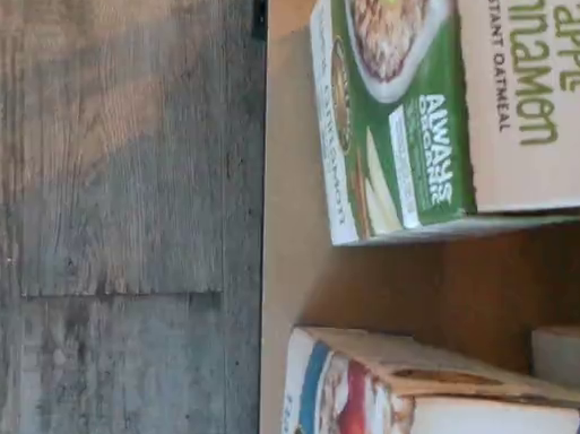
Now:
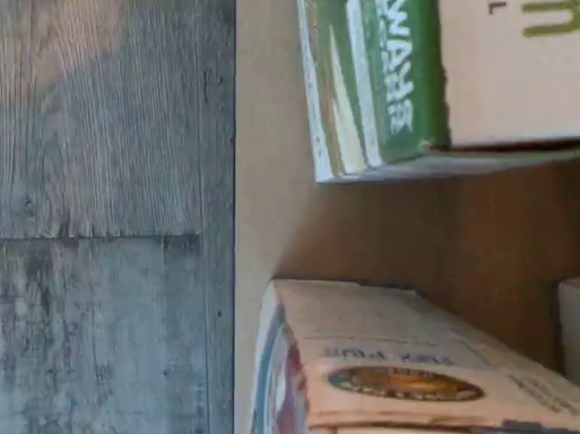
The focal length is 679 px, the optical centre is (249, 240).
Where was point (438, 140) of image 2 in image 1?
[469, 209]
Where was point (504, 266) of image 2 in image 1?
[487, 317]
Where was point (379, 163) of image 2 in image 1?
[415, 225]
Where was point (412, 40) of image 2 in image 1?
[451, 146]
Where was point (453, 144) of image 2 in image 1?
[479, 211]
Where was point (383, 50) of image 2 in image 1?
[428, 150]
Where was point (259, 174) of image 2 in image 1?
[284, 239]
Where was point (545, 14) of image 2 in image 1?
[533, 132]
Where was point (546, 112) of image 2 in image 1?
[536, 192]
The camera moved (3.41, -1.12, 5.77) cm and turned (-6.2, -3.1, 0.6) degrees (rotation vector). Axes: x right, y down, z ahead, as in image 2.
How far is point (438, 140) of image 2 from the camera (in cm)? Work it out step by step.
Same point in image 1: (469, 209)
Lens distortion: small
Corrected for the turn = (469, 209) rotated by (6.2, 3.1, -0.6) degrees = (512, 131)
Shift in x = 512 − 438 = 74 px
Pixels from centre = 512 − 249 = 263 px
Depth = (focal length × move right − pixels from centre × move ahead) / shift = (679 × 3.41 − 263 × 5.77) / 74 = (2315.39 − 1517.51) / 74 = 797.88 / 74 = 10.8 cm
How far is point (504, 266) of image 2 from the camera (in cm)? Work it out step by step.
Same point in image 1: (487, 317)
Lens distortion: small
Corrected for the turn = (487, 317) rotated by (6.2, 3.1, -0.6) degrees = (528, 241)
Shift in y = 241 − 266 = -25 px
Pixels from centre = 241 − 240 = 1 px
Depth = (focal length × move down − pixels from centre × move ahead) / shift = (679 × (-1.12) − 1 × 5.77) / (-25) = (-760.48 − 5.77) / (-25) = -766.25 / (-25) = 30.6 cm
